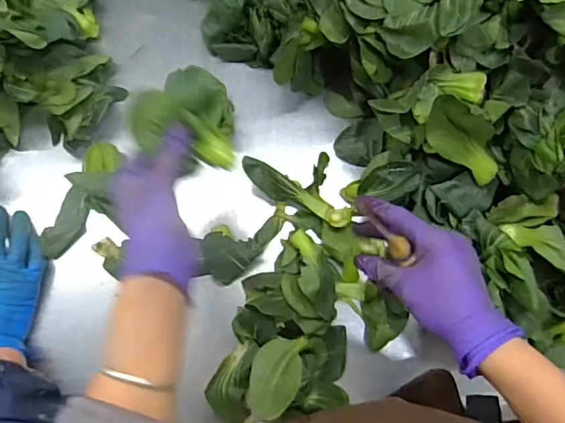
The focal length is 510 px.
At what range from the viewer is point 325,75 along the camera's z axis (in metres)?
0.636

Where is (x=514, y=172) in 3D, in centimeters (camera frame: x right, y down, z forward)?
(24.5, -4.1, 53.6)

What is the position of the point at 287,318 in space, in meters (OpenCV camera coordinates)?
(0.005, 0.118, 0.556)

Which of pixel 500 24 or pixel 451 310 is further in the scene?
pixel 500 24

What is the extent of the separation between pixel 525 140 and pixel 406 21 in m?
0.164

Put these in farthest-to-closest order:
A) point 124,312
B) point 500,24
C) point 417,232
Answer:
point 500,24 > point 417,232 > point 124,312

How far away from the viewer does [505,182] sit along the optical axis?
555 millimetres

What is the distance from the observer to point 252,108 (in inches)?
26.04

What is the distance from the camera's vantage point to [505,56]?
482 mm

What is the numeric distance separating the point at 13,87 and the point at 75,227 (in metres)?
0.179

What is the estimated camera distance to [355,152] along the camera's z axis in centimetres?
63.4

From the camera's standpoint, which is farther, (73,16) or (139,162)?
(73,16)

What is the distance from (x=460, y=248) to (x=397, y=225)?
55mm

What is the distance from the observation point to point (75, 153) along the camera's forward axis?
0.646 m

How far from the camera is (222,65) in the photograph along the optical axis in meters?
0.675

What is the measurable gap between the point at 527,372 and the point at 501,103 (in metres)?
0.262

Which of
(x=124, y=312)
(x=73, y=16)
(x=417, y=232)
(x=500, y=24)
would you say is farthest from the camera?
(x=73, y=16)

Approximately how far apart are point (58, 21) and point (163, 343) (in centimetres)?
45.4

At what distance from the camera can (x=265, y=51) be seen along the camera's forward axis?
628 millimetres

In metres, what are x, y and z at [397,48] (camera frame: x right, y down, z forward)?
(0.116, -0.163, 0.509)

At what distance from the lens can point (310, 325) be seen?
558mm

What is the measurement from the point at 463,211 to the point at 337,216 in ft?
0.468
